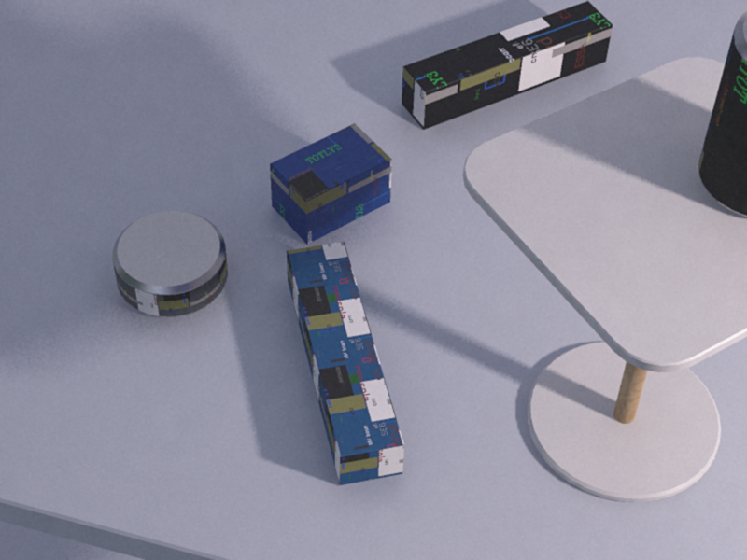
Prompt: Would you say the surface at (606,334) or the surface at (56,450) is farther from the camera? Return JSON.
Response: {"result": "surface at (56,450)"}

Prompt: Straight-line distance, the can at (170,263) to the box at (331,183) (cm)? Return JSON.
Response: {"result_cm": 13.9}

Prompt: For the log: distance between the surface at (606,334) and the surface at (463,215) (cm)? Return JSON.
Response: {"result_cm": 38.7}

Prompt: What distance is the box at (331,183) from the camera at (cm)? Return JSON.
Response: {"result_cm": 110.0}

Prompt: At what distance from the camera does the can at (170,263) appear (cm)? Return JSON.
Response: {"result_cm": 106.3}

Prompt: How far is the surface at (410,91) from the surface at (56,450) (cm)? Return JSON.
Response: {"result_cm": 43.2}

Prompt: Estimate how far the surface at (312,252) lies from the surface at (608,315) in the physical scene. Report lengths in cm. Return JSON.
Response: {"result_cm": 34.0}

